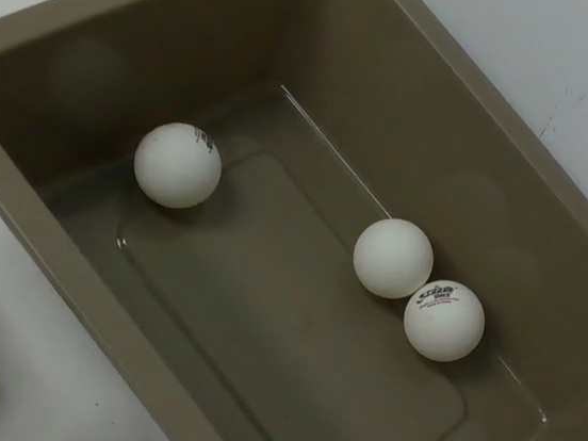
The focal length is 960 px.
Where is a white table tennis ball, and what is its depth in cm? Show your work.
Pixel: (177, 163)
Edges: (139, 185), (215, 147)
Apparent size = √((215 − 139)² + (185 − 147)²) = 85 px
Physical size ≈ 3.9 cm
Depth = focal length × physical size ÷ apparent size = 960 × 3.9 ÷ 85 = 44.0 cm
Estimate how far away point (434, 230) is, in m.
0.51
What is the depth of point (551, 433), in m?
0.50
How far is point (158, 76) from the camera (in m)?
0.45
